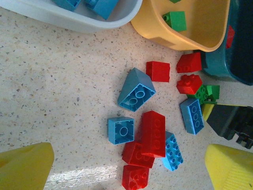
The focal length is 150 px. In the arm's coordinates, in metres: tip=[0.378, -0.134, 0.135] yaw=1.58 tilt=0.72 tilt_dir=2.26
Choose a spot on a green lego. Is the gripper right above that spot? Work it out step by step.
Green lego: at (175, 19)
Where the gripper would land: (75, 118)
Error right in the picture: about 0.156 m
Error up in the picture: about 0.151 m
Picture right, in the arm's axes = (cos(yaw), sin(yaw)) = (cos(1.58), sin(1.58)) = (-0.009, 1.000)
Picture up, in the arm's axes = (-sin(yaw), cos(yaw)) = (-1.000, -0.009)
Move = error right * picture right + error up * picture up = 0.156 * (-0.009, 1.000) + 0.151 * (-1.000, -0.009) = (-0.152, 0.155) m
Goal = tip + move = (0.378, -0.134) + (-0.152, 0.155) = (0.226, 0.021) m
Distance to move = sqrt((-0.152)^2 + 0.155^2) = 0.217 m
Lined up (within 0.02 m)? 0.217 >= 0.02, so no
